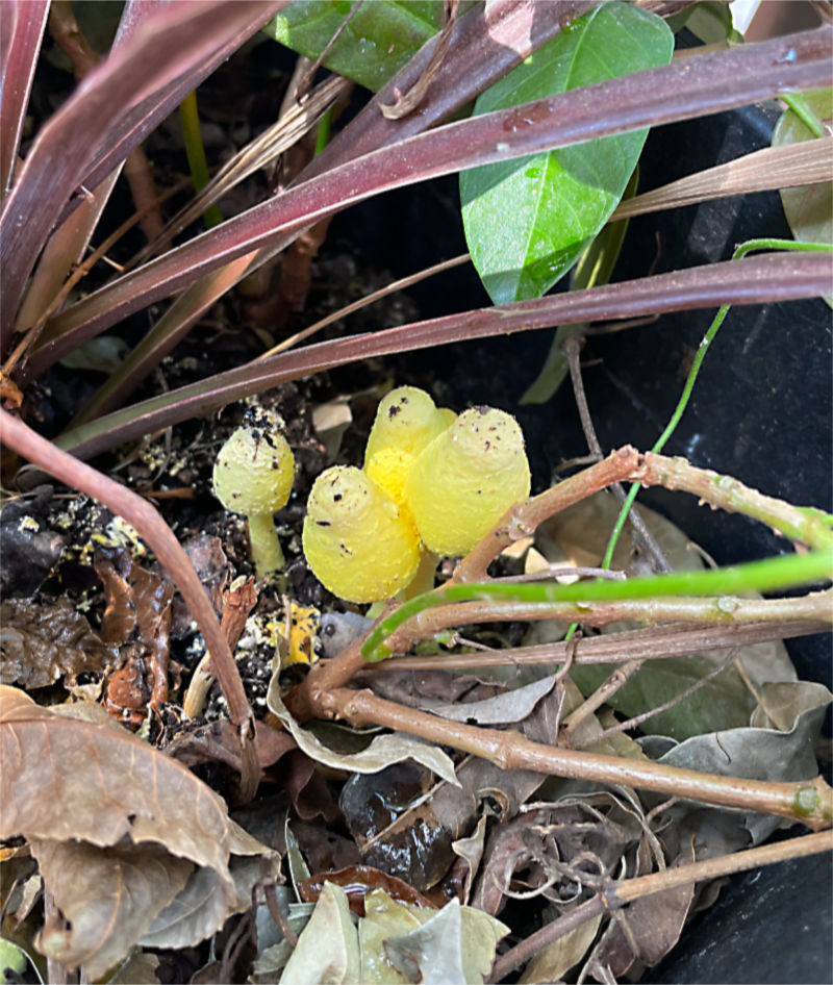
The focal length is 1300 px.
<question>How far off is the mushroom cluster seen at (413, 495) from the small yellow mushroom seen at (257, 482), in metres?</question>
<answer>0.036m</answer>
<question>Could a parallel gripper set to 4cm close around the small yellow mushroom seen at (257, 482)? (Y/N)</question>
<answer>Y</answer>
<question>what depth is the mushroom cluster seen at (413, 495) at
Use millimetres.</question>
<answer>253mm</answer>
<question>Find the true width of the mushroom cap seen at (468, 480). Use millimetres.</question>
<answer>19mm</answer>
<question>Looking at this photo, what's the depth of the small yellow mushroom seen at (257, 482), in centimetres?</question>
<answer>26.9cm</answer>
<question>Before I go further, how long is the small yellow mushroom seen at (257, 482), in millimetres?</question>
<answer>33mm</answer>
